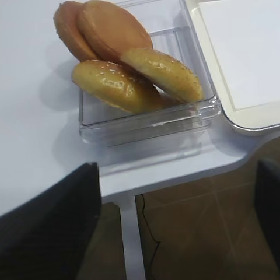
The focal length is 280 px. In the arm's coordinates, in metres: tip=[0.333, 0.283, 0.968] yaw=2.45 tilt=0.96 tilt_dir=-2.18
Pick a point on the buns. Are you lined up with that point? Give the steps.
Buns: at (156, 72)
Where the gripper would land if it went straight down: (193, 256)
Offset right in the picture ≈ -0.023 m
Offset up in the picture ≈ 0.136 m
Picture right, in the arm's axes = (cos(yaw), sin(yaw)) = (cos(2.45), sin(2.45)) = (-0.770, 0.638)
Picture up, in the arm's axes = (-sin(yaw), cos(yaw)) = (-0.638, -0.770)
Move = offset right * picture right + offset up * picture up = -0.023 * (-0.770, 0.638) + 0.136 * (-0.638, -0.770) = (-0.069, -0.119) m
New position = tip + move = (0.333, 0.283) + (-0.069, -0.119) = (0.264, 0.164) m
Distance to move = sqrt((-0.069)^2 + (-0.119)^2) = 0.138 m
Lined up (within 0.02 m)? 0.138 >= 0.02, so no
